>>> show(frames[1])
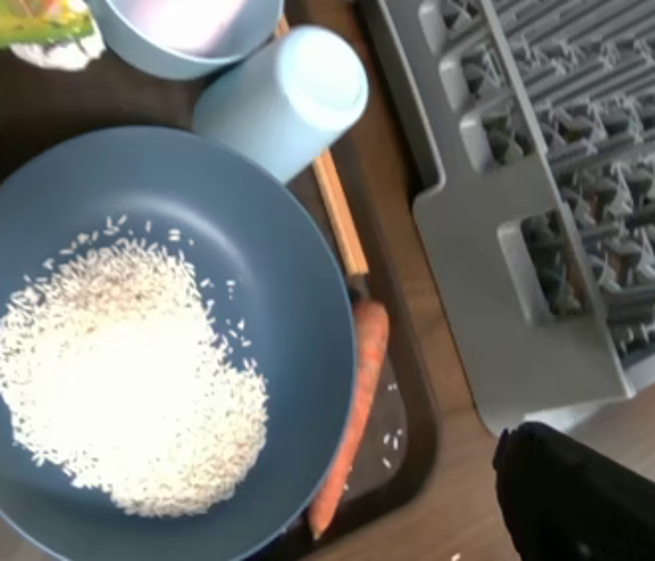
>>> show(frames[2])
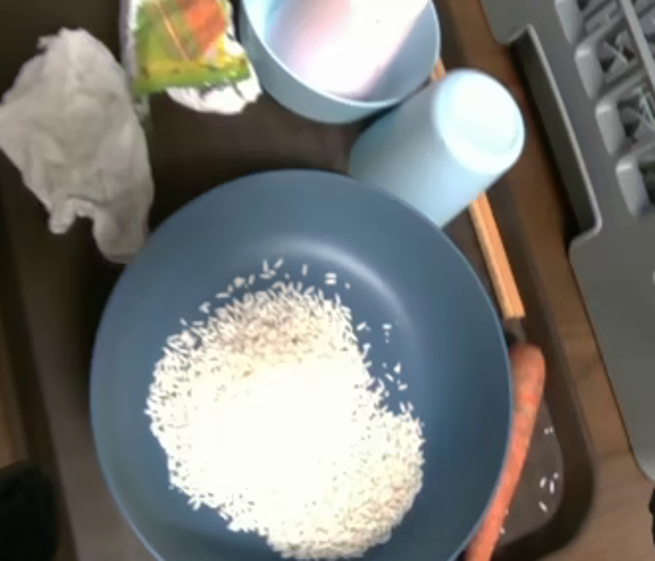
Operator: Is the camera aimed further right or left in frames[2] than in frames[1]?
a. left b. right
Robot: a
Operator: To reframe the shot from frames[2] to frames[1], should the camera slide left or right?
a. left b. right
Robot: b
